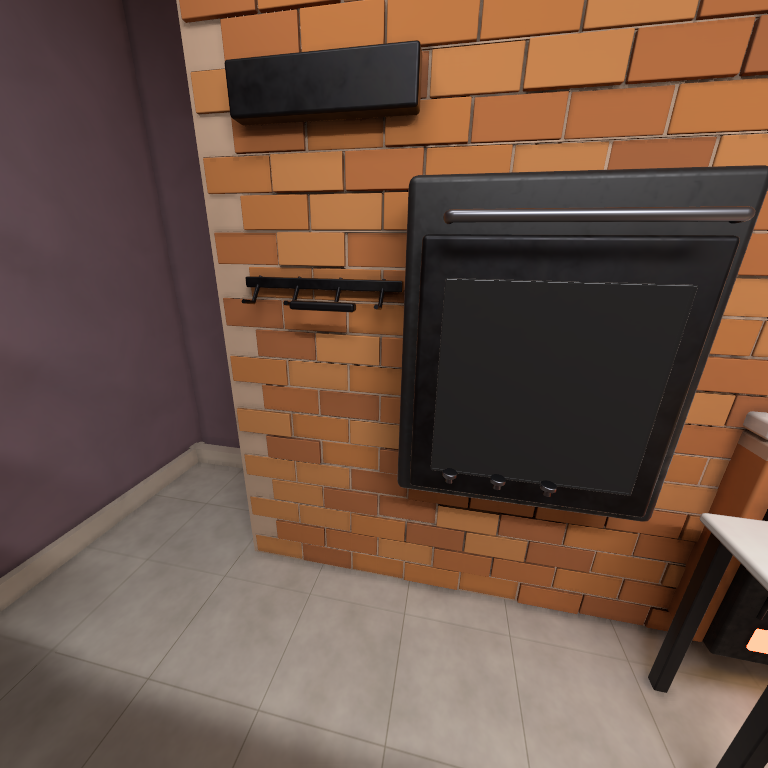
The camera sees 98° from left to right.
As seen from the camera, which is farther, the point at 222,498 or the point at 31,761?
the point at 222,498

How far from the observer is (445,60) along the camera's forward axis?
96.3cm

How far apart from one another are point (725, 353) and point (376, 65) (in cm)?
137.2

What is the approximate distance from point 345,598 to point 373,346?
1187 millimetres

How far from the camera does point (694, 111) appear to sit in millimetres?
895

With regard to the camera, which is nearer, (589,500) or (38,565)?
(589,500)

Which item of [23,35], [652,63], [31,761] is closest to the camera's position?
[652,63]

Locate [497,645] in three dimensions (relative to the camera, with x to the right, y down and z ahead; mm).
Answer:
(468, 1079, 1377)

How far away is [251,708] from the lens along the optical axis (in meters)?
1.167

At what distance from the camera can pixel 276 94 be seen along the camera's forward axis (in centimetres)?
101.3

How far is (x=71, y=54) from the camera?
1603mm

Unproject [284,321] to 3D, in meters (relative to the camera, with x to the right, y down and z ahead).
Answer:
(-0.396, -0.248, 1.326)

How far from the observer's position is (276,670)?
127.7 centimetres

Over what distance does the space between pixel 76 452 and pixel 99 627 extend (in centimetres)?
87.3

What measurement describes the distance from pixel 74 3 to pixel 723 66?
2.664 meters

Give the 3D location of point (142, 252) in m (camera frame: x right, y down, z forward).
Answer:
(-1.485, -0.809, 2.052)

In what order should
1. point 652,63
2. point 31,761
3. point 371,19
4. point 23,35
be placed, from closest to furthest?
point 652,63 → point 371,19 → point 31,761 → point 23,35

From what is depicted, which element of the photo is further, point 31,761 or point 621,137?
point 31,761

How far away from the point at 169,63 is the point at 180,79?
93 mm

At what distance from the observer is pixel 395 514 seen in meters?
1.533

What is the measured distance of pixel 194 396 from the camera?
8.467ft

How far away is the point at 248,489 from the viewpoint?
1.668 meters

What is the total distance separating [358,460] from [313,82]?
52.26 inches
